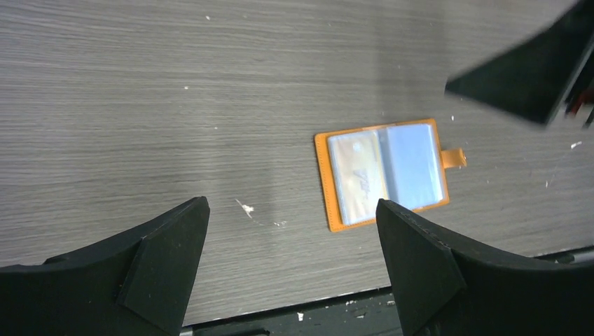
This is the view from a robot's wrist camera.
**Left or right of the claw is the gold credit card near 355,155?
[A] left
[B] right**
B

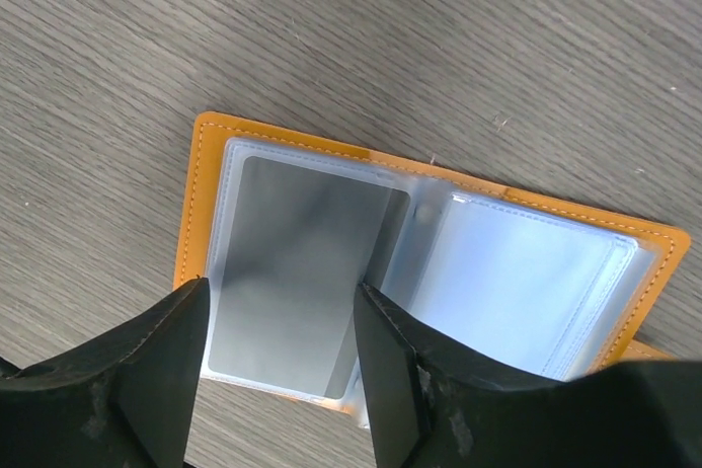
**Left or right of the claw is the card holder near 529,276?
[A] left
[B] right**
B

